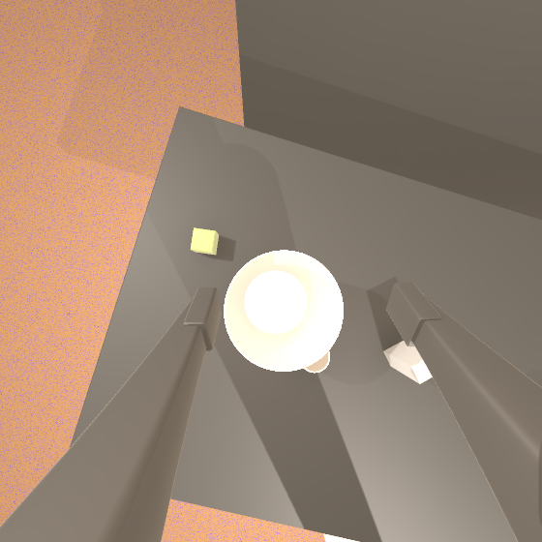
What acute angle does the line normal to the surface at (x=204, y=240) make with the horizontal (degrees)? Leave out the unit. 90
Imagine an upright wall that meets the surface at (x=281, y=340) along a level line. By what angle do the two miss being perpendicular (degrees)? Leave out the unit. 81
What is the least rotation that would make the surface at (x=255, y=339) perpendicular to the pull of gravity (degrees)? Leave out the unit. 81
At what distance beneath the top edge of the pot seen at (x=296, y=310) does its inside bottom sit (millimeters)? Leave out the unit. 94
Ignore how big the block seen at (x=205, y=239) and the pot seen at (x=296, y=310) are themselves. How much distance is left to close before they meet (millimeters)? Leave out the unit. 54
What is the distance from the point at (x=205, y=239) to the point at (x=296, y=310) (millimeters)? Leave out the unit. 149
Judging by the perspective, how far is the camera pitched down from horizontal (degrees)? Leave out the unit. 85
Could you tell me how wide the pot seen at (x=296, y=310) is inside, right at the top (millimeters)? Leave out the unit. 111
